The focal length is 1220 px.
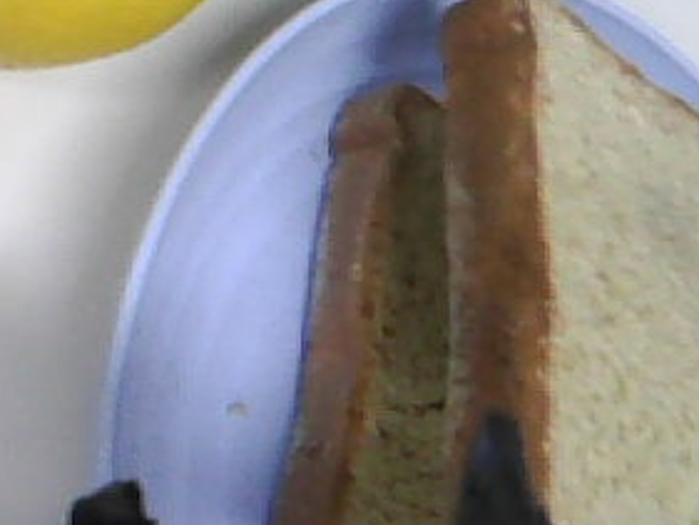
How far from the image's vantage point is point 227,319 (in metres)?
0.23

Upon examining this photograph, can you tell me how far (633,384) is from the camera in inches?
8.12

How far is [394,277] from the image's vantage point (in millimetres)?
227

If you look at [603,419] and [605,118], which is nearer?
[603,419]

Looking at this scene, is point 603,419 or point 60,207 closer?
point 603,419

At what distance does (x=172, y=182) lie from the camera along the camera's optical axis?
202 mm

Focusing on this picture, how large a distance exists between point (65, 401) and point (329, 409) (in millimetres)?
47

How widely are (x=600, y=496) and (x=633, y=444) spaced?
1.4 cm

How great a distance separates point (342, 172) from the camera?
239mm

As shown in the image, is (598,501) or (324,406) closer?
(598,501)

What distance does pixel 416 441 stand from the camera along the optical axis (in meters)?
0.22

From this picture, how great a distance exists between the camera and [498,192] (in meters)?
0.20

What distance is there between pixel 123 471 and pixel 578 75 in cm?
10.6

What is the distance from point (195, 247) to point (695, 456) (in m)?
0.10

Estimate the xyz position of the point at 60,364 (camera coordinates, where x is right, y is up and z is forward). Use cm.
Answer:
(-5.2, -1.8, 21.8)

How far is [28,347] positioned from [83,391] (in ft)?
0.04

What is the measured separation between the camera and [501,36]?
217mm

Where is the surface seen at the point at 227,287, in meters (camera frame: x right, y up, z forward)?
(-0.023, -0.005, 0.229)

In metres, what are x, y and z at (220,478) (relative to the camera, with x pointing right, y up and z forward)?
(-0.024, -0.039, 0.221)

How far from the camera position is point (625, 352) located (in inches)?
8.14

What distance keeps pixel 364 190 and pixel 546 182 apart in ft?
0.13
